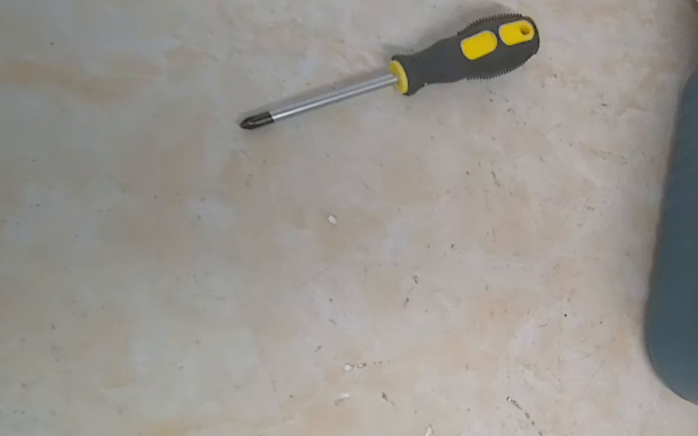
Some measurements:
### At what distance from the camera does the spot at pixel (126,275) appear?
About 26.7 cm

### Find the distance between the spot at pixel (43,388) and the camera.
About 25.2 cm

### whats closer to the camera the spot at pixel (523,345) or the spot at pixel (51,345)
The spot at pixel (51,345)

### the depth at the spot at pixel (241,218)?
About 28.3 cm

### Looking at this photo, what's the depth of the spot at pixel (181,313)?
About 26.8 cm

